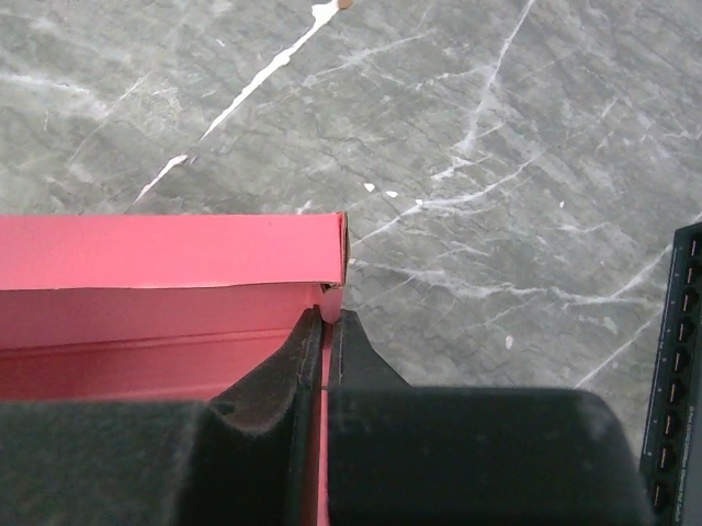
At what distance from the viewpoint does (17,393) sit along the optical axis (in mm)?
165

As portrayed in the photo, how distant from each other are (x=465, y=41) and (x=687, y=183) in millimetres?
142

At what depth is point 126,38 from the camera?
8.13 inches

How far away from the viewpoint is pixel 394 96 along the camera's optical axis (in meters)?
0.228

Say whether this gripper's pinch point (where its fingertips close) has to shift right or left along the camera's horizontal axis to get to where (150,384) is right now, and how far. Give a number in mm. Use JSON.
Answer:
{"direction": "left", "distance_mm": 68}

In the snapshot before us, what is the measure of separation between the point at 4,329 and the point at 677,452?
0.262 metres

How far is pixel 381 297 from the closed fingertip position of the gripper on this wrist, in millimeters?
59

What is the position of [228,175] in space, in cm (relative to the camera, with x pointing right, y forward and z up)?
(-5.2, 20.3, 3.7)

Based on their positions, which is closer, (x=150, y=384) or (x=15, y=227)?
(x=15, y=227)

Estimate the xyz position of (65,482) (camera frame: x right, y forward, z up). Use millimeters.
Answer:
(-18, 30, -14)

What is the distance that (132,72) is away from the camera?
0.204 m

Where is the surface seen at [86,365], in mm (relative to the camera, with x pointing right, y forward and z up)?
(-96, 173, -37)

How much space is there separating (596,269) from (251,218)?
18.1 cm

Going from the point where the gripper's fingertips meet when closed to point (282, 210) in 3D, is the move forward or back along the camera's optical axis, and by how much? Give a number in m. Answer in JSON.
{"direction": "forward", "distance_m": 0.055}

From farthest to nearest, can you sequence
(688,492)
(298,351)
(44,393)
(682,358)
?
(682,358) > (688,492) > (44,393) > (298,351)

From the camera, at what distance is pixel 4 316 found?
15.1 centimetres

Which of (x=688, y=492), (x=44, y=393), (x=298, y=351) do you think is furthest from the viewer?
(x=688, y=492)

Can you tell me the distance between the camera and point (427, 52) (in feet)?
0.778

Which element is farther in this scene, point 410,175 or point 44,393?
point 410,175

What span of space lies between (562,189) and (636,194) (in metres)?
0.044

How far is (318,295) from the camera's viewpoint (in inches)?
5.18

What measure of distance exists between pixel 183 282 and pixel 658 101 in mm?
275

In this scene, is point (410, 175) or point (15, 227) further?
point (410, 175)

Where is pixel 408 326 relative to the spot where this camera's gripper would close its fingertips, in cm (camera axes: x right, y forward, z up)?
(3.0, 5.6, -0.9)

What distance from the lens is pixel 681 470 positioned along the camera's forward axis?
0.631 ft

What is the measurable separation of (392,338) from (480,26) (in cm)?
17.0

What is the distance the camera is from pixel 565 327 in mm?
220
